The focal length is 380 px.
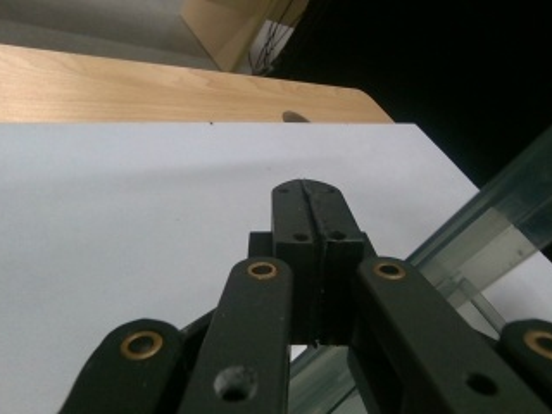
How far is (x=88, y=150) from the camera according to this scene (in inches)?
8.13

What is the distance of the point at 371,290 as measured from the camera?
0.227ft

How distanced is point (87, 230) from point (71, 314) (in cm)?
4.3

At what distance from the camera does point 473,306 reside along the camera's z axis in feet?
0.83

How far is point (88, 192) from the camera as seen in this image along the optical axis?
18.9 centimetres

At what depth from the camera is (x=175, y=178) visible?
228 millimetres

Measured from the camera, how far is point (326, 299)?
3.31 inches

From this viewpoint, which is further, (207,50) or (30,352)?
(207,50)

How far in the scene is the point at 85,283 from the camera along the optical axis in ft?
0.52

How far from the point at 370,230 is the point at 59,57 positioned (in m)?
0.28

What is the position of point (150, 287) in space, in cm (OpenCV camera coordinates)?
(-5.9, 3.8, 17.3)

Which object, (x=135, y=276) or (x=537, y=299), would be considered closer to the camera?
(x=135, y=276)

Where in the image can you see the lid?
(535, 214)

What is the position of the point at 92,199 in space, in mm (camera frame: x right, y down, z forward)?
(-94, -4, 187)

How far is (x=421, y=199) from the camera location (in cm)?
40.8

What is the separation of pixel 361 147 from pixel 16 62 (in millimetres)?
318

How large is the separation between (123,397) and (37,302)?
0.393 feet

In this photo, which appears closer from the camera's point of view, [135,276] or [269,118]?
[135,276]
